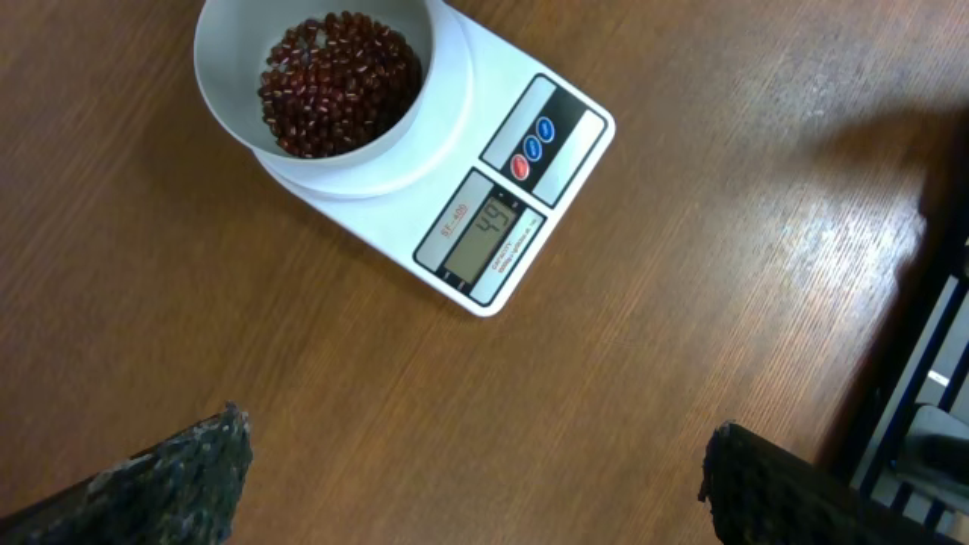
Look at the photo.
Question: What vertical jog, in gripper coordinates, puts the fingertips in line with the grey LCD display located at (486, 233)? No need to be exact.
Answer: Down 0.04 m

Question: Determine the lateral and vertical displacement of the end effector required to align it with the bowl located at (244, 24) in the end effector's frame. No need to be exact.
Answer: Left 0.13 m / up 0.08 m

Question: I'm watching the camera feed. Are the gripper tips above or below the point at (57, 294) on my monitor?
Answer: Below

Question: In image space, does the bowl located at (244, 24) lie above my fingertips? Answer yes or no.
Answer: Yes

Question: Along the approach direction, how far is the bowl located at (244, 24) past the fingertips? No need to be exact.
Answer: About 0.23 m

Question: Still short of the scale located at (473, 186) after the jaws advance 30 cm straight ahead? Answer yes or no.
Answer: No

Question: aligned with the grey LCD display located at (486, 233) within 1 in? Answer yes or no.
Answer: No

